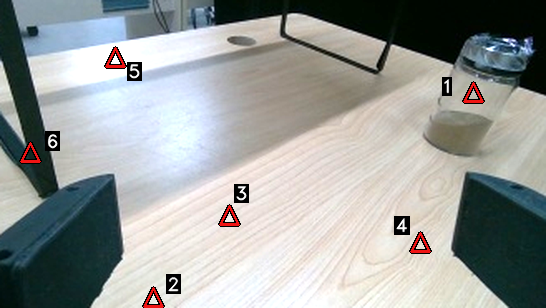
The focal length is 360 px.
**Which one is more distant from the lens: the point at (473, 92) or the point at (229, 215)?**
The point at (473, 92)

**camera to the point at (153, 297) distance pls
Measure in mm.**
242 mm

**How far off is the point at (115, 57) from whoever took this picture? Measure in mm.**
590 mm

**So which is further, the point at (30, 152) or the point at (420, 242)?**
The point at (420, 242)

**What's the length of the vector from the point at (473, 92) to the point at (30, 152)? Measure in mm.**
444 mm

